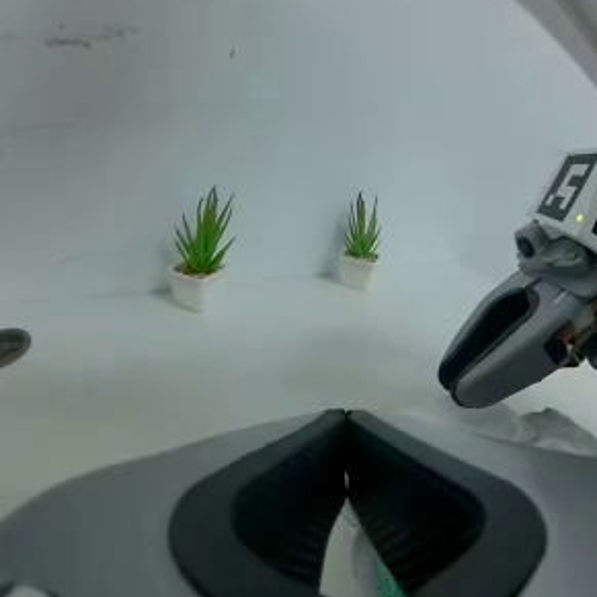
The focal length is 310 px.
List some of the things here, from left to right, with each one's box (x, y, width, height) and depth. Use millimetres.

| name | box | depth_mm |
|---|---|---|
| green potted plant | [168, 187, 66, 125] | 321 |
| green potted plant | [339, 193, 43, 96] | 445 |

